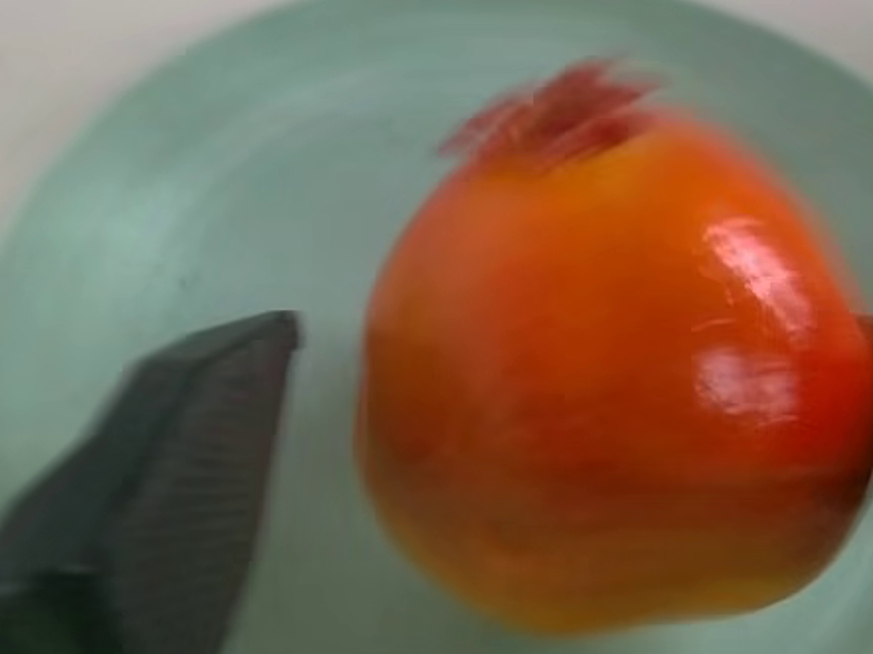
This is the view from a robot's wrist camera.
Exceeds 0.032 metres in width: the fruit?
Yes.
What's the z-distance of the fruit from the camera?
I'd say 0.077 metres.
